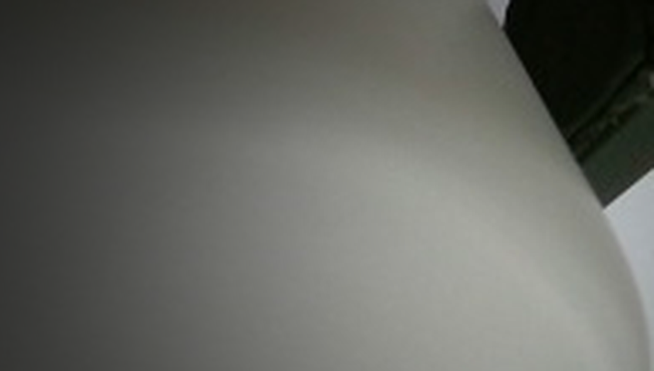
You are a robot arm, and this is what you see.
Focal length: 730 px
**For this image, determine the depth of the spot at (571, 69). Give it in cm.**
The spot at (571, 69) sits 7.8 centimeters from the camera.

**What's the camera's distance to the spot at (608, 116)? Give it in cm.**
In camera coordinates, the spot at (608, 116) has a depth of 7.4 centimeters.

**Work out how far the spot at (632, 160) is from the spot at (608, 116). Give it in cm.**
The spot at (632, 160) and the spot at (608, 116) are 0.8 centimeters apart.

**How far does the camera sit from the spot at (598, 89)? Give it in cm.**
The distance from the camera to the spot at (598, 89) is 7.4 centimeters.

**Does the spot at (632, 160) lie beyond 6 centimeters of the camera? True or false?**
true

